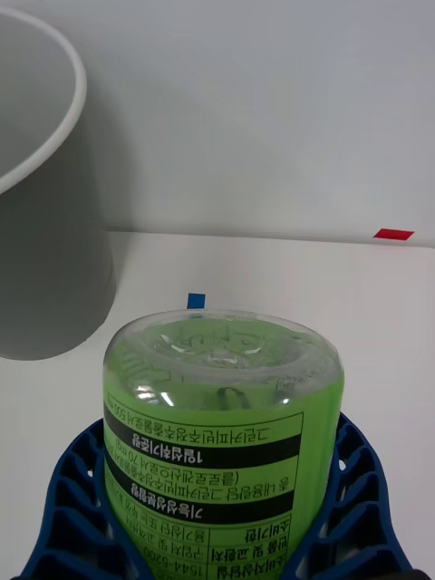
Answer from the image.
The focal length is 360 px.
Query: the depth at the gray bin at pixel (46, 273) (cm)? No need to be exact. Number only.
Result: 25
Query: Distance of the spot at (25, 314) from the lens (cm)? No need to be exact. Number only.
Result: 27
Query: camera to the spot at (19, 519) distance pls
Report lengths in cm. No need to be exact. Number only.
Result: 29
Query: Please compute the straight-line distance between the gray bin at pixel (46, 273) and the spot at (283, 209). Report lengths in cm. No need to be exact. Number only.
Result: 27
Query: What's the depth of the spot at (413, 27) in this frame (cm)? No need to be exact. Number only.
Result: 25
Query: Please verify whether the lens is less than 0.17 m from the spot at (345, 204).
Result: no
